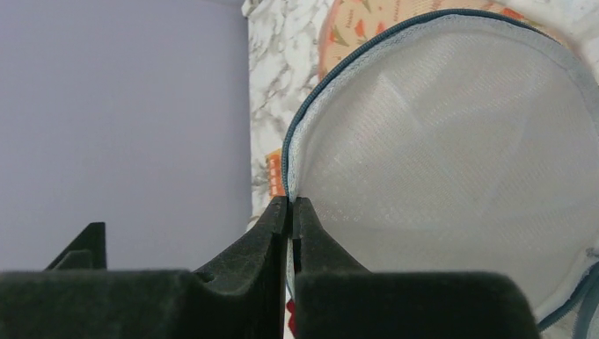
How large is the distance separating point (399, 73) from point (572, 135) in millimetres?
69

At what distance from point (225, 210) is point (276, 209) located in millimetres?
675

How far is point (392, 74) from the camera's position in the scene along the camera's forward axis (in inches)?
5.21

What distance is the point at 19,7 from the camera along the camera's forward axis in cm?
64.2

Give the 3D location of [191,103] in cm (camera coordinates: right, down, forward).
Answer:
(-21.8, -13.5, 77.1)

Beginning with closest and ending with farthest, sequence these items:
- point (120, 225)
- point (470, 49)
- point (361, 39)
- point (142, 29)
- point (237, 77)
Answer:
point (470, 49) < point (361, 39) < point (120, 225) < point (142, 29) < point (237, 77)

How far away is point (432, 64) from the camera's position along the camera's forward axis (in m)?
0.13

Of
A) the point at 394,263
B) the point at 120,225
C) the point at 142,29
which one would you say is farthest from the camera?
the point at 142,29

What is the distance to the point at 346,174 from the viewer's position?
0.465 feet

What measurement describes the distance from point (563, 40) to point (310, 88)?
35.6 cm

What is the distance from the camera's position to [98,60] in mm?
694

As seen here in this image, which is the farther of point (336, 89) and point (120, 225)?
point (120, 225)

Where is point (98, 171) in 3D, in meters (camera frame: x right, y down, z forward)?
(-0.353, 0.003, 0.677)

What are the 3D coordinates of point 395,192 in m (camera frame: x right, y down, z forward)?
(0.036, 0.009, 0.142)

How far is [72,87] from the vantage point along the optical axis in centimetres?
66.9

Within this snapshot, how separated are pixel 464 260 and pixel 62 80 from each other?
72.7 cm

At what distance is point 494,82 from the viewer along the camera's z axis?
13.2 centimetres

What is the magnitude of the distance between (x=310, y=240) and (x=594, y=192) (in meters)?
0.12

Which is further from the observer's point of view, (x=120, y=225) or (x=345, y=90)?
(x=120, y=225)

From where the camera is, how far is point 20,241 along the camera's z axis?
612 mm

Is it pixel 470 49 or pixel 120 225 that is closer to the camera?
pixel 470 49

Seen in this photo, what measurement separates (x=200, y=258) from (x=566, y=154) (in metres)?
0.70

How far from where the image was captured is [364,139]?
0.14m
